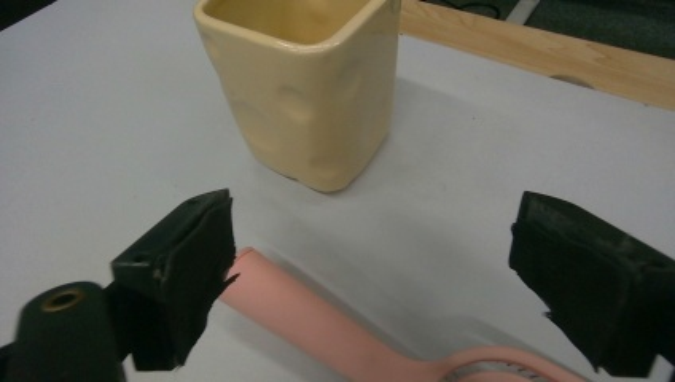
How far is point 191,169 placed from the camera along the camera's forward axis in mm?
251

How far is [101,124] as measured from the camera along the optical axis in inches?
11.18

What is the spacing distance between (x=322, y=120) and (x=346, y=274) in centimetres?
8.9

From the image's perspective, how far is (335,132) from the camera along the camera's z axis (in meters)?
0.177

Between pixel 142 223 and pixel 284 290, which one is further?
pixel 142 223

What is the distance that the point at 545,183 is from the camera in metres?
0.223

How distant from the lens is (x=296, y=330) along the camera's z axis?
161 millimetres

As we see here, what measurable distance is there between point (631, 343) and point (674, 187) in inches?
8.61

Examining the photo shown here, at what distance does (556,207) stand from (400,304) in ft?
0.410

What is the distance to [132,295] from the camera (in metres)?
0.063

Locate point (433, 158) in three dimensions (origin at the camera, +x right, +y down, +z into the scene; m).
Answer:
(0.068, -0.023, 0.240)

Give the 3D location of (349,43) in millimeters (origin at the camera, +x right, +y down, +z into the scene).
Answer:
(6, -62, 145)

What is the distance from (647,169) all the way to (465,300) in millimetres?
155

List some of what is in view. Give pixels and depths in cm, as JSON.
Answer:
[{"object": "cup", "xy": [308, 88], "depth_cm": 15.2}, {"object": "pink handle", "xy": [319, 323], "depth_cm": 15.9}]

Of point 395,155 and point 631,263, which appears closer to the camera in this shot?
point 631,263

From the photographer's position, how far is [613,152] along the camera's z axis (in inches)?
9.15

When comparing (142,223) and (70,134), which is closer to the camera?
(142,223)

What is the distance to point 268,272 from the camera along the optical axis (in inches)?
6.62
